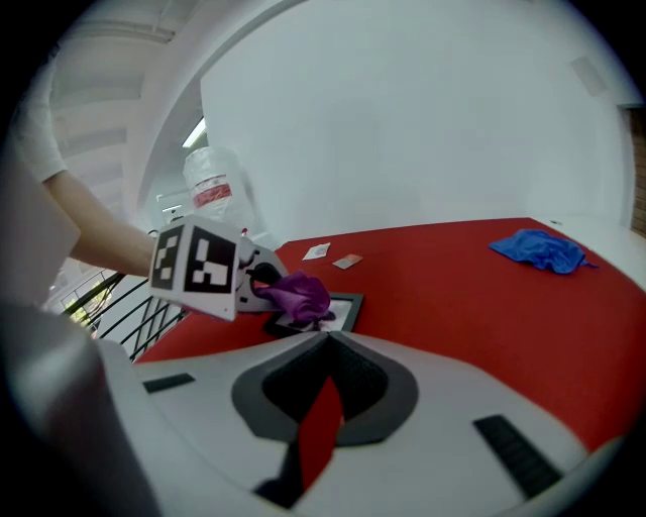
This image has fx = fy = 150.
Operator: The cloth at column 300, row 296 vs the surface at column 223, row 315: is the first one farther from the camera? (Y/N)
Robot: Y
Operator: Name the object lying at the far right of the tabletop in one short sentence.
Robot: It is a crumpled blue cloth.
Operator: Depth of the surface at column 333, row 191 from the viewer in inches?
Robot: ~24.6 in
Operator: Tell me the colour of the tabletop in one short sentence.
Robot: The tabletop is red.
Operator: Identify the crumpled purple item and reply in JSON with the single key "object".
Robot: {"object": "cloth"}
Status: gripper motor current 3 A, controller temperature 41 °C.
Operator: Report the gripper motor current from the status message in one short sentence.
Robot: The gripper motor current is 3 A.
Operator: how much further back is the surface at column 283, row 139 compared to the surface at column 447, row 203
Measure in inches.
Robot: ~4.2 in
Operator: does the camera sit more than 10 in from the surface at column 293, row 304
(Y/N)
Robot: N
